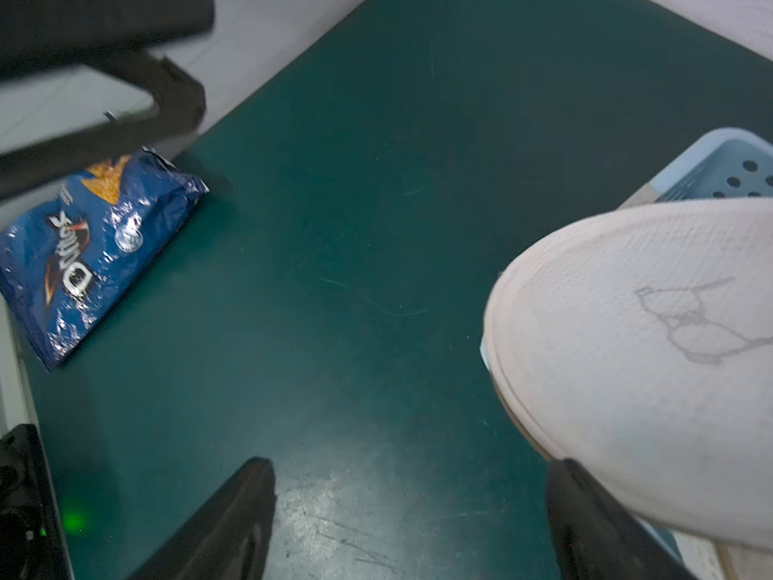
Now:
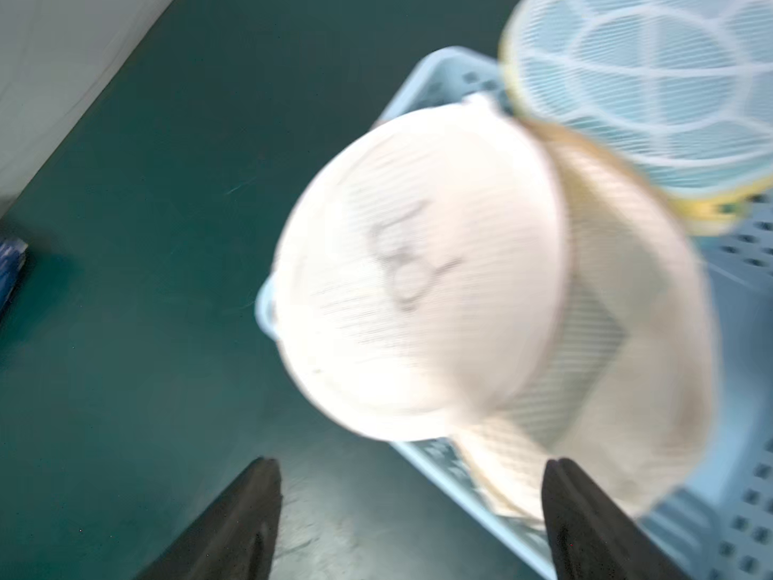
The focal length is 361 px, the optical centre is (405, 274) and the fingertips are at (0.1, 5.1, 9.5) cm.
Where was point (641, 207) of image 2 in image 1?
out of view
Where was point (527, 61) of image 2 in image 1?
out of view
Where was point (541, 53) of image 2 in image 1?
out of view
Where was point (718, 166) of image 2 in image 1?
out of view
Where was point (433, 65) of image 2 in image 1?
[717, 144]
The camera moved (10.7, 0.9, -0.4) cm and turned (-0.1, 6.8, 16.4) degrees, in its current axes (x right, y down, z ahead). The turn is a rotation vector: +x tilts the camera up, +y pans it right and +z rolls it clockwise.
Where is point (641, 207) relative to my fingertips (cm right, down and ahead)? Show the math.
Same point in image 1: out of view, so can't triangulate
Estimated depth ~ 16.0 cm
Right of the camera ~ 10.4 cm
Down from the camera ~ -2.8 cm
Offset = (right, down, depth) - fingertips = (10.4, -2.8, 16.0) - (0.1, 5.1, 9.5) = (10.3, -7.9, 6.5) cm
Would closing now pinch that exact spot? no
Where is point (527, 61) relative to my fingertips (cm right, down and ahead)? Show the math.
Same point in image 1: out of view, so can't triangulate
Estimated depth ~ 20.7 cm
Right of the camera ~ 6.9 cm
Down from the camera ~ -11.4 cm
Offset = (right, down, depth) - fingertips = (6.9, -11.4, 20.7) - (0.1, 5.1, 9.5) = (6.8, -16.5, 11.2) cm
Would closing now pinch that exact spot? no
